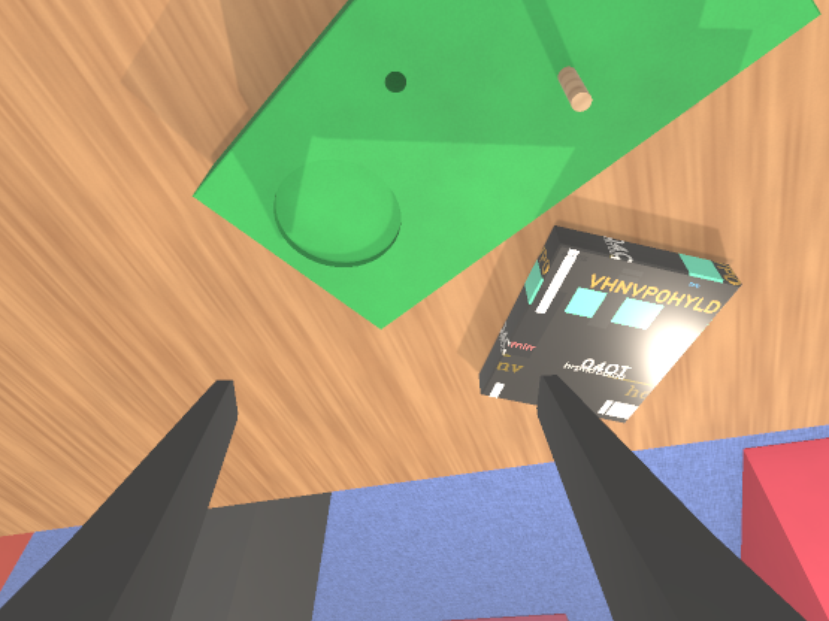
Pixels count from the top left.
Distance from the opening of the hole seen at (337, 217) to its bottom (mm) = 3
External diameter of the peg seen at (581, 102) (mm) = 5
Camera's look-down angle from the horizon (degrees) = 47
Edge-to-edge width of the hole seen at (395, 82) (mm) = 6
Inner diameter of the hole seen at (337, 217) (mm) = 46
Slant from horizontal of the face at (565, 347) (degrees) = 0
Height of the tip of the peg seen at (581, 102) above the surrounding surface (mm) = 20
